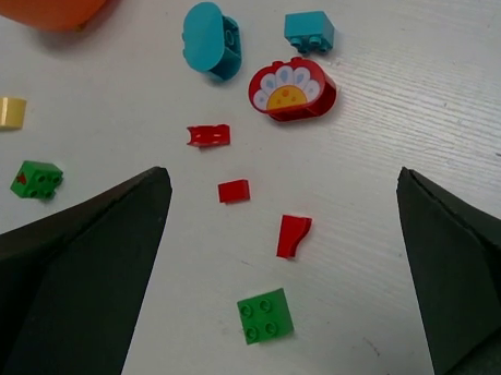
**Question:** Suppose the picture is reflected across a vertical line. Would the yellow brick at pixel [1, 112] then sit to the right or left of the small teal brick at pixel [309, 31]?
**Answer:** right

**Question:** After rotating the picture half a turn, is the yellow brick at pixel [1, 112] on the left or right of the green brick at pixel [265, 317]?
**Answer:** right

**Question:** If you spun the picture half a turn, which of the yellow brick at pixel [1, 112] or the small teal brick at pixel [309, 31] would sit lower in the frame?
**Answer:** the small teal brick

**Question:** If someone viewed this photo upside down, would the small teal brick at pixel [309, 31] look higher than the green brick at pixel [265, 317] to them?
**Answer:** no

